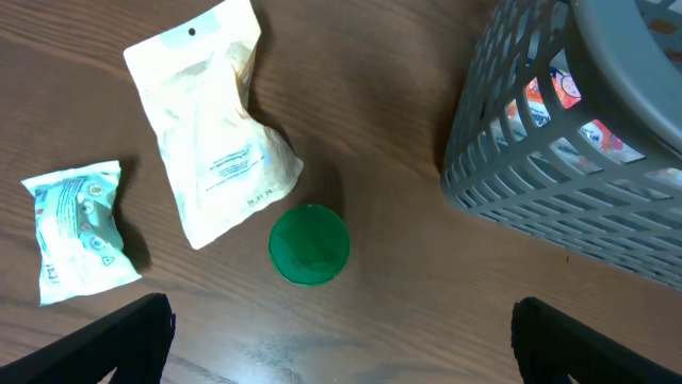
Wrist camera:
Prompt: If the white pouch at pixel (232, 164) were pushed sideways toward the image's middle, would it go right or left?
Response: right

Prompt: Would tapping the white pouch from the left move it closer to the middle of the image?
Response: yes

